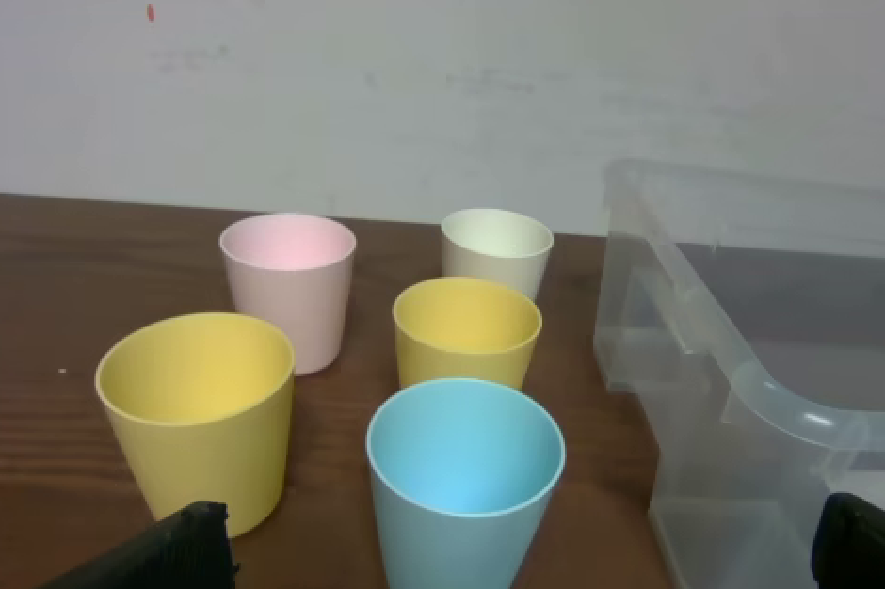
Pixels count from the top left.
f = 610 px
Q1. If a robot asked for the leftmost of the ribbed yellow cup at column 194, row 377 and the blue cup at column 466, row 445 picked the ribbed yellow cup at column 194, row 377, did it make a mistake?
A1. no

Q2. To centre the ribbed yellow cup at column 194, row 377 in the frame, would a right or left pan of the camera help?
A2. left

